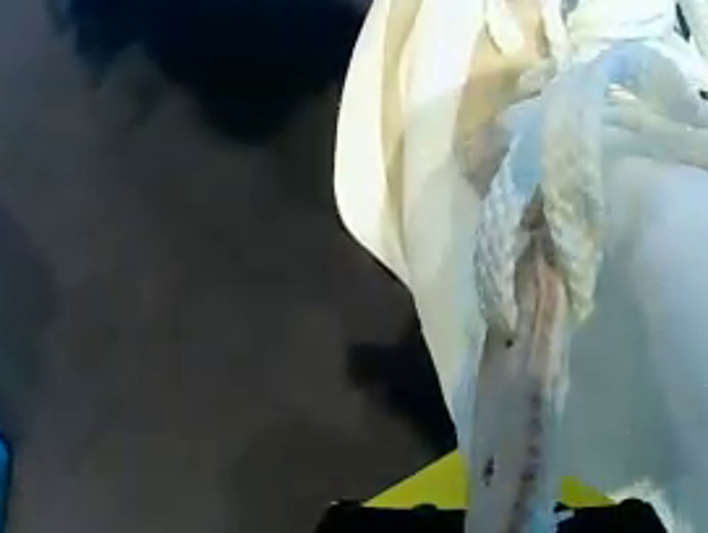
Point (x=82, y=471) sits 30.5 centimeters from the camera.
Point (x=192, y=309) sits 27.4 centimeters from the camera.
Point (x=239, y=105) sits 26.9 centimeters from the camera.
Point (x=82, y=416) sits 30.4 centimeters from the camera.
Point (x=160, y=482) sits 28.1 centimeters from the camera.
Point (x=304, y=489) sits 25.0 centimeters from the camera.
